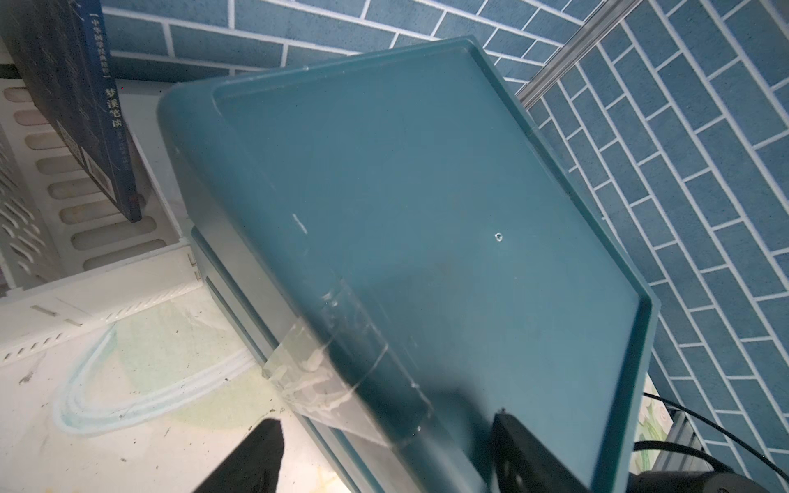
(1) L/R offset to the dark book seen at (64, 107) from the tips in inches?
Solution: left by 8.9 inches
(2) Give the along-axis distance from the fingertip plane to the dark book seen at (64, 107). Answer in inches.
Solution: 6.1 inches
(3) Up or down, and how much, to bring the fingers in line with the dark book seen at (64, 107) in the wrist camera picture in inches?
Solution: up by 3.5 inches
